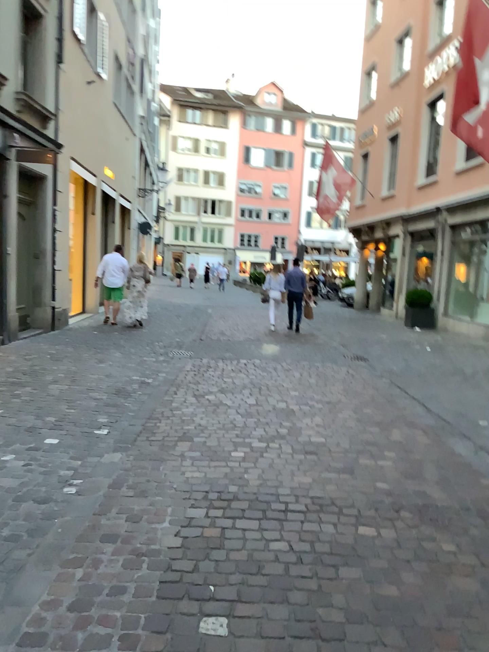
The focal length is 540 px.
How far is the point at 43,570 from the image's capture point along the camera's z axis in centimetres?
241

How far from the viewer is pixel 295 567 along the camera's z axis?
96.3 inches

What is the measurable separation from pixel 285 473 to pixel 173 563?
1.30m

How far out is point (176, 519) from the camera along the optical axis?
2.88 m

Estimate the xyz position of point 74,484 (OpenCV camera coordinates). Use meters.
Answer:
(-1.05, 1.02, 3.33)

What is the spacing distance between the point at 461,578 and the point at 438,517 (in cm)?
65

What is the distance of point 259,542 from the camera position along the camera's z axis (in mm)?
2668

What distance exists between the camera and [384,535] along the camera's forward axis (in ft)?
9.25

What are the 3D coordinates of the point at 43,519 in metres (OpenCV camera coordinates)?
(-1.07, 1.07, 2.88)

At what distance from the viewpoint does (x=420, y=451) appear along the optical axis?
430cm

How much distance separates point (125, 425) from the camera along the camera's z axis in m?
4.54

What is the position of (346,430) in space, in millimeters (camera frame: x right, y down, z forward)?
(905, 981, 4742)

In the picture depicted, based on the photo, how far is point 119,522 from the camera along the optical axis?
9.34 feet

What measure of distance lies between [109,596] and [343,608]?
0.95 meters

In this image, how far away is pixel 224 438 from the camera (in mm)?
4344
